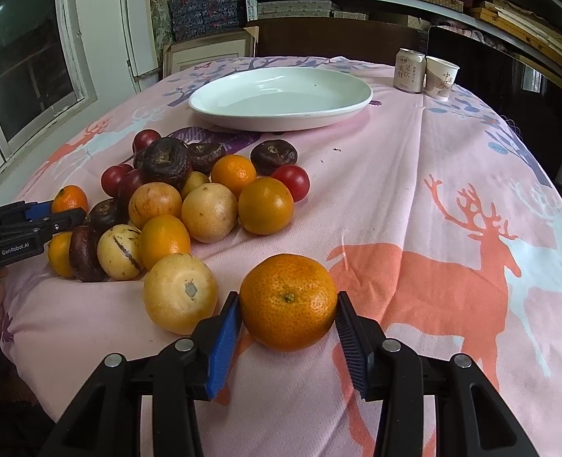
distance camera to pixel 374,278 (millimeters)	140
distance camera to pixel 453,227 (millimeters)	164
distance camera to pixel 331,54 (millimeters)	1015
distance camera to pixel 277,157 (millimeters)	211
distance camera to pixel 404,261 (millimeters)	148
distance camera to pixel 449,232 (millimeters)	161
